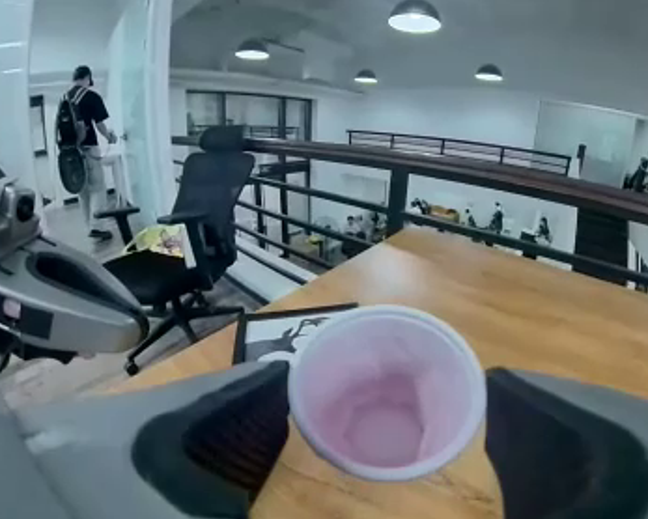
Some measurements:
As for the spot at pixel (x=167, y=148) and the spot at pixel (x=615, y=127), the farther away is the spot at pixel (x=615, y=127).
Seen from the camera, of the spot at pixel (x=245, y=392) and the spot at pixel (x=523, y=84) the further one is the spot at pixel (x=523, y=84).
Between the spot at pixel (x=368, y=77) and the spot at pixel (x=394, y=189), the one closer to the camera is the spot at pixel (x=394, y=189).
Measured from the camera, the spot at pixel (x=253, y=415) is 8 centimeters away.
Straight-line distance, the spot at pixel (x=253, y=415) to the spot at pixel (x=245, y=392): 1 centimeter.
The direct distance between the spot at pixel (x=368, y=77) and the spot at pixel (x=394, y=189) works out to 557 centimeters.
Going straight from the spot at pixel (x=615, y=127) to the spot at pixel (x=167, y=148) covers 681 centimeters.
